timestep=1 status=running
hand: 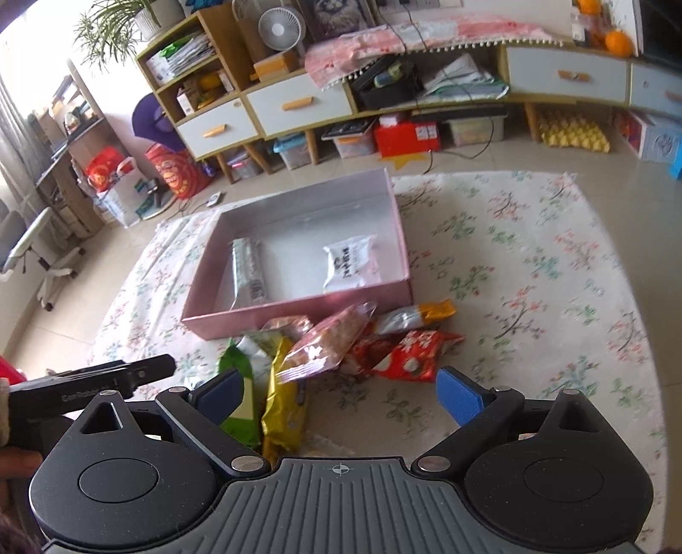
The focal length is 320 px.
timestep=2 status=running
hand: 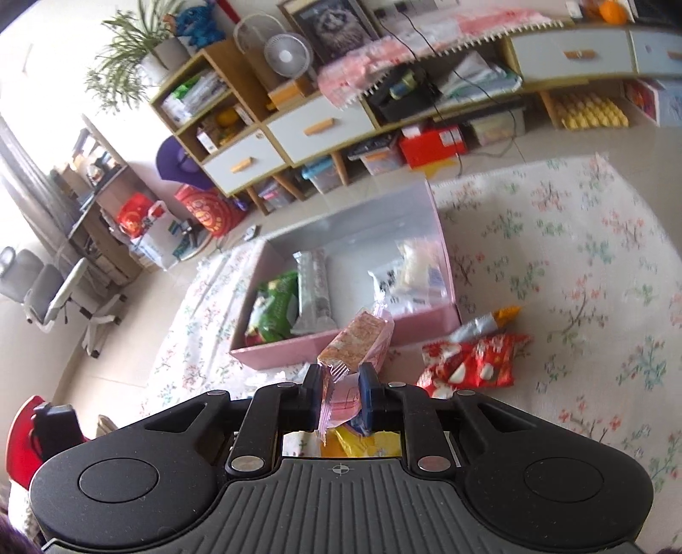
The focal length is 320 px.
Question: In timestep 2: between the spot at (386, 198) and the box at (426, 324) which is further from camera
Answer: The spot at (386, 198)

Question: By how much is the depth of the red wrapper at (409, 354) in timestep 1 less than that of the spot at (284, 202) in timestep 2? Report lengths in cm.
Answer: 110.5 cm

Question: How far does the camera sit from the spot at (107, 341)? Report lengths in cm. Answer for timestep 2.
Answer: 171.8 cm

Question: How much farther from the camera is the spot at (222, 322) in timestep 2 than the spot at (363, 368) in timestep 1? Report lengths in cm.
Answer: 21.8 cm

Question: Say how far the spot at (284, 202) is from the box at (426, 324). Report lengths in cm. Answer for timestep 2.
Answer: 120.2 cm

